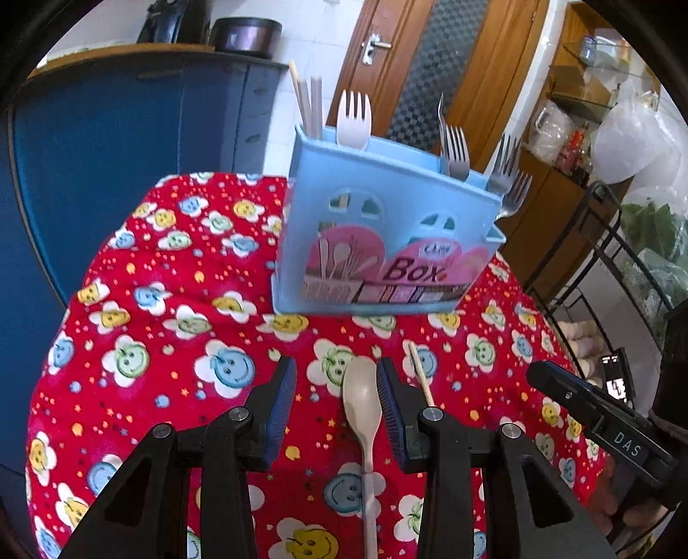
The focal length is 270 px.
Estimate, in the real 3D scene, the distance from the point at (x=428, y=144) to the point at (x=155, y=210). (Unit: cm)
129.3 centimeters
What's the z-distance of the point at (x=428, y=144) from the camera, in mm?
1143 millimeters
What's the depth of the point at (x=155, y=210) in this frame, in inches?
10.6 inches
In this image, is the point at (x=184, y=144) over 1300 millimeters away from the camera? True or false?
False
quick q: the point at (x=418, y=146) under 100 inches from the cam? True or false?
True
